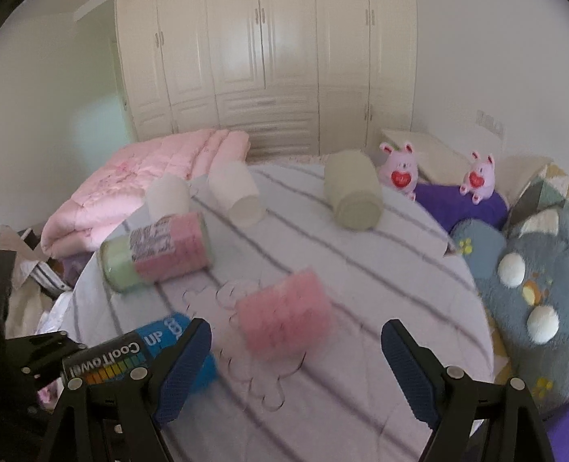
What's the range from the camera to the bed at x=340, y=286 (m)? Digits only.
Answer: 0.245
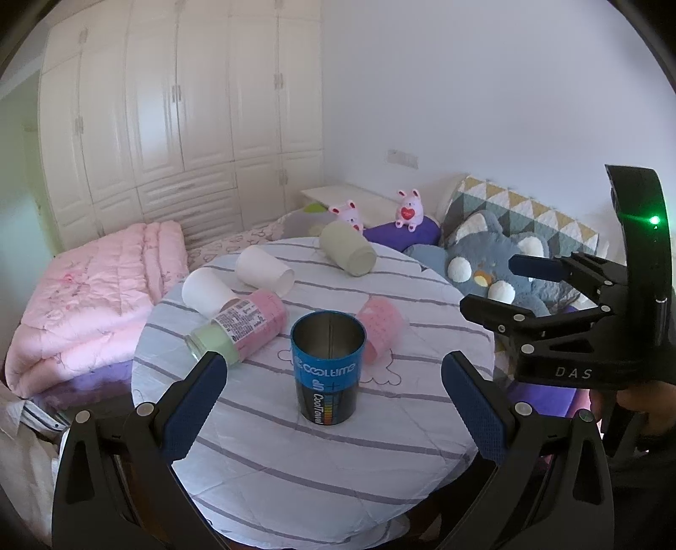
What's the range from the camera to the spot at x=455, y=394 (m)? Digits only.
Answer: 0.089
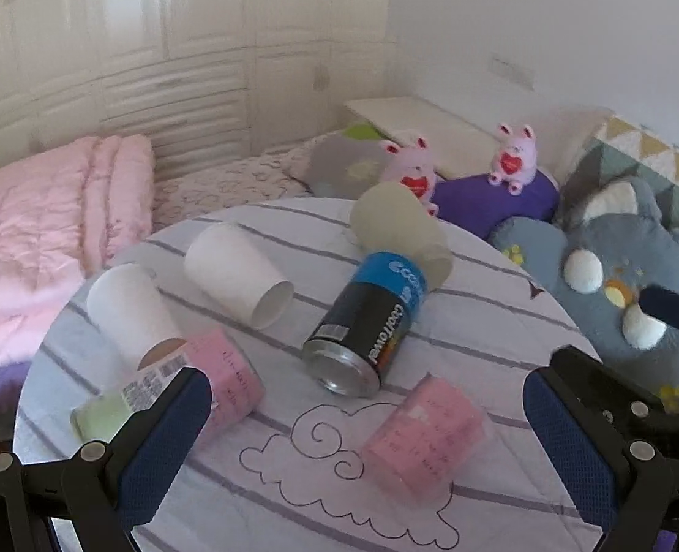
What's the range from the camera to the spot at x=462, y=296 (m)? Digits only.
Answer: 0.360
